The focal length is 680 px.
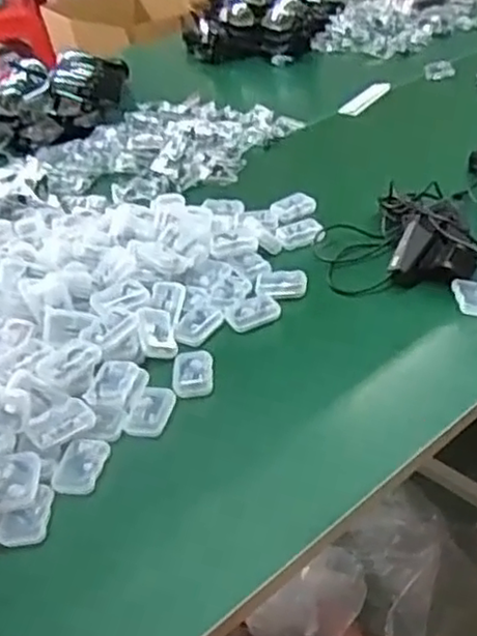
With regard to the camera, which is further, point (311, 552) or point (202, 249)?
point (202, 249)

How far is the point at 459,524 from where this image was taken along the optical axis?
1220 millimetres

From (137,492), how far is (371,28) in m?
1.191

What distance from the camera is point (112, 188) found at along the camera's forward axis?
1017mm

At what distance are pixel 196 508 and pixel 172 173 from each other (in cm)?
56.8

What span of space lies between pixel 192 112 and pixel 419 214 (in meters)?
0.539

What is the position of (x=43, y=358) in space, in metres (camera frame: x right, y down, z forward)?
(-0.177, 0.042, 0.657)

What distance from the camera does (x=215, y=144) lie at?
1100mm

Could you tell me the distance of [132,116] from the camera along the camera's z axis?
119.3cm

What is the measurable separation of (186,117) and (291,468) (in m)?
0.720

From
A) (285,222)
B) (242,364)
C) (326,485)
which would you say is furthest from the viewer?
(285,222)

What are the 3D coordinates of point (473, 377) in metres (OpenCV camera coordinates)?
(0.225, 0.056, 0.639)

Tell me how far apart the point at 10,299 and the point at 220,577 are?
351 millimetres

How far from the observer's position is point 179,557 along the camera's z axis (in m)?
0.581

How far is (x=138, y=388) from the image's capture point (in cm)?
65.3

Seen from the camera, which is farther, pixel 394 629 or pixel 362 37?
pixel 362 37

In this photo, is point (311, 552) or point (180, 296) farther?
point (180, 296)

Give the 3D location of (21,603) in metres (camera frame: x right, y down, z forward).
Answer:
(-0.176, 0.230, 0.538)

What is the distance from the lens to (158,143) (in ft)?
3.659

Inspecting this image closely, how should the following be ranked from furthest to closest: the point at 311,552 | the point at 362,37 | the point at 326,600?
the point at 362,37, the point at 326,600, the point at 311,552

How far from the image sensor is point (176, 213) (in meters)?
0.863

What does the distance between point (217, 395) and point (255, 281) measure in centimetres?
17.5

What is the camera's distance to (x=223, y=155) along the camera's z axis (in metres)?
1.058
